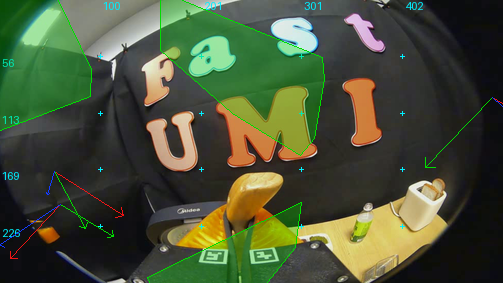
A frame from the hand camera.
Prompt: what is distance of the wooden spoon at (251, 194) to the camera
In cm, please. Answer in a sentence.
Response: The camera is 10.2 centimeters from the wooden spoon at (251, 194).

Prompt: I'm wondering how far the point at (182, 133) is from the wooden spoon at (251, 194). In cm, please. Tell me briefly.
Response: Just about 69.2 centimeters.

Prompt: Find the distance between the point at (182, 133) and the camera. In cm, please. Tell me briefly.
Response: About 70.9 centimeters from the camera.

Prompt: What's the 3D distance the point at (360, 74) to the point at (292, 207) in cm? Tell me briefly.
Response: 72.7 centimeters

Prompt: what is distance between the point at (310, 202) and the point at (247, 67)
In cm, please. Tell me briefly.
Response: Approximately 71.3 centimeters.

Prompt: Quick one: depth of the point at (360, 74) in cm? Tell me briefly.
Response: Approximately 53.8 centimeters.

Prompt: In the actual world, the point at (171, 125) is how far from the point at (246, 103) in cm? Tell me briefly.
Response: Roughly 38.7 centimeters.

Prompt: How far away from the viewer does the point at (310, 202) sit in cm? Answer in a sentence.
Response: The point at (310, 202) sits about 65.5 centimeters away.

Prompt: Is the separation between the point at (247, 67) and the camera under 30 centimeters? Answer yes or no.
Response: No

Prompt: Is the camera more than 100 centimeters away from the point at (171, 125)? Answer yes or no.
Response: No

